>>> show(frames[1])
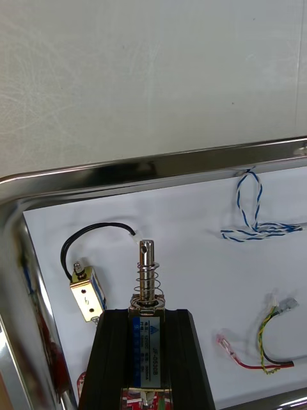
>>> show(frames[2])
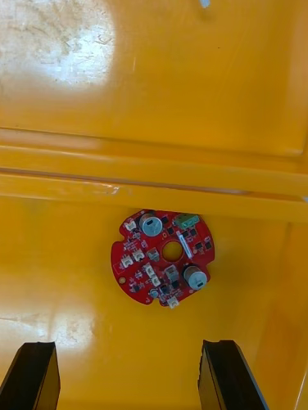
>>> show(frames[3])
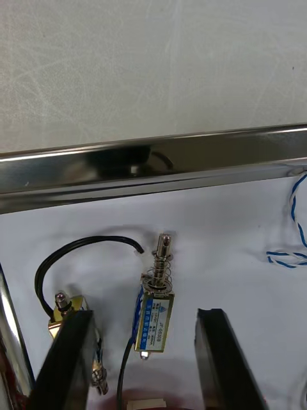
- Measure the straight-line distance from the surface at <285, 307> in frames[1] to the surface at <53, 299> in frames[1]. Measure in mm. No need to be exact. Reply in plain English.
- Straight-line distance, the surface at <285, 307> in frames[1] to the surface at <53, 299> in frames[1]: 180 millimetres.
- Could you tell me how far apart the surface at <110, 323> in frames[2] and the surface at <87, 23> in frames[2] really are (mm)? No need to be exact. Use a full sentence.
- The segment joining the surface at <110, 323> in frames[2] and the surface at <87, 23> in frames[2] has a length of 258 millimetres.
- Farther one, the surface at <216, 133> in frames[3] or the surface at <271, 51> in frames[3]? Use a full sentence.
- Of the pair the surface at <216, 133> in frames[3] and the surface at <271, 51> in frames[3], the one farther out is the surface at <271, 51> in frames[3].
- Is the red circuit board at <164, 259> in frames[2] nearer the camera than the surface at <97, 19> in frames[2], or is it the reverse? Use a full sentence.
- Checking the red circuit board at <164, 259> in frames[2] against the surface at <97, 19> in frames[2], the one with less depth is the surface at <97, 19> in frames[2].
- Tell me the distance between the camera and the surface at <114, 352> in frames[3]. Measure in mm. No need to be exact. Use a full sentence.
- The distance from the camera to the surface at <114, 352> in frames[3] is 128 millimetres.
